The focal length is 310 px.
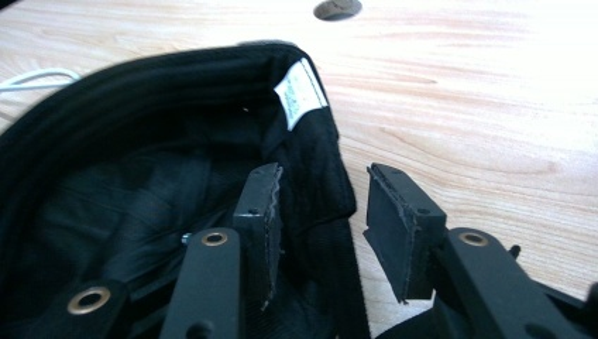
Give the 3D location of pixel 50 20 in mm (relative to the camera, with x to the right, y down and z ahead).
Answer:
(-353, -211, 432)

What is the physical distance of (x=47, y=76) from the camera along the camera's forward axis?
328mm

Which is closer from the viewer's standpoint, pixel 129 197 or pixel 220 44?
pixel 129 197

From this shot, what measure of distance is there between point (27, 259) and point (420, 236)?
0.19 metres

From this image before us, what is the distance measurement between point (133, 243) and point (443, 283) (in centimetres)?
14.9

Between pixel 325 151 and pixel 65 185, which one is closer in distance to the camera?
pixel 325 151

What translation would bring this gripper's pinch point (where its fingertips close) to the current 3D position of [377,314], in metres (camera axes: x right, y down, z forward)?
(0.027, 0.060, 0.027)

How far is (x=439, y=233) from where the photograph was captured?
73 mm

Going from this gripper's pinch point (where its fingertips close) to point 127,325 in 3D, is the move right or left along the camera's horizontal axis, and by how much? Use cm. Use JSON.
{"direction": "left", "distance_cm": 4.0}

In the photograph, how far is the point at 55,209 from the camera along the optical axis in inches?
6.87

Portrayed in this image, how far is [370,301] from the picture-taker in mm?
144

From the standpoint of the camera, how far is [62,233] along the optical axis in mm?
170

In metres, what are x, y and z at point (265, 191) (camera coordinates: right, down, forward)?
(-0.009, 0.006, 0.085)

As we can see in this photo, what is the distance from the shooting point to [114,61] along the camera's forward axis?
32.7cm

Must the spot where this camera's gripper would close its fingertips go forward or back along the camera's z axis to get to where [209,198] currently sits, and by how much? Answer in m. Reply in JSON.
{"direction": "forward", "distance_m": 0.058}

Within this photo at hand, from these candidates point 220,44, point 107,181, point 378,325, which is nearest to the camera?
point 378,325

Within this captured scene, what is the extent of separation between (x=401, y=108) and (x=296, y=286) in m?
0.14

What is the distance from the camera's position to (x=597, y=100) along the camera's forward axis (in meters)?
0.19

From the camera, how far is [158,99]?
168 millimetres

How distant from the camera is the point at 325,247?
0.361 feet

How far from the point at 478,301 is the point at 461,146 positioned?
15.6 cm

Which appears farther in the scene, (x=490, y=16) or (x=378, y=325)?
(x=490, y=16)

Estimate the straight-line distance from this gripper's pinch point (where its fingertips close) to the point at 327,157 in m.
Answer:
0.01

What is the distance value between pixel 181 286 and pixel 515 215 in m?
0.17

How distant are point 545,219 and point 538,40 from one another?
16.1 centimetres

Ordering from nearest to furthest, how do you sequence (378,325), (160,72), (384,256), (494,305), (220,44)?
(494,305) < (384,256) < (378,325) < (160,72) < (220,44)

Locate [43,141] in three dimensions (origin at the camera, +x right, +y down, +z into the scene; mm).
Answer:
(-137, -15, 163)
